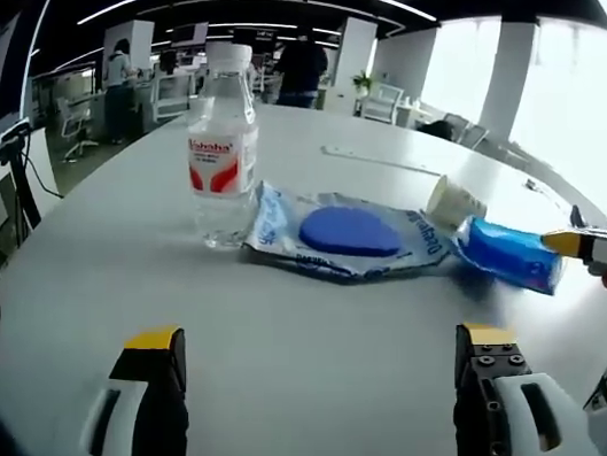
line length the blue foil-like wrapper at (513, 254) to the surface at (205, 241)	0.329 m
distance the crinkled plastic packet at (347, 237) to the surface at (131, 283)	0.214 m
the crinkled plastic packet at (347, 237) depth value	0.246 m
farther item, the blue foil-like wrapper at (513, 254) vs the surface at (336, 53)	the surface at (336, 53)
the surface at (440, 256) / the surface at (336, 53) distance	6.149 m
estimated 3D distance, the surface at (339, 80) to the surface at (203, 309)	5.811 m
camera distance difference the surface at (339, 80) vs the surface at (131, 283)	4.617 m
